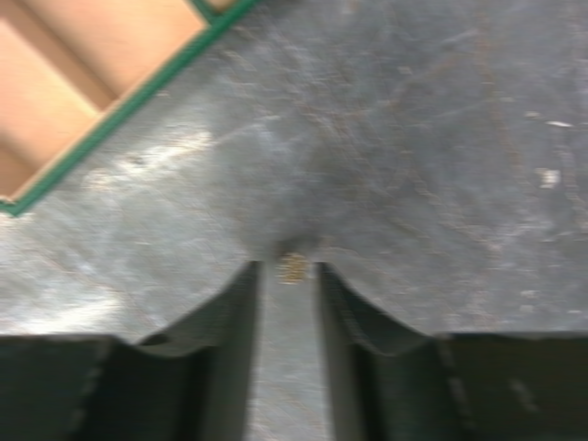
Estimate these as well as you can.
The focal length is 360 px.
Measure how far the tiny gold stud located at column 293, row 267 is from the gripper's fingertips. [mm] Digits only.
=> 6
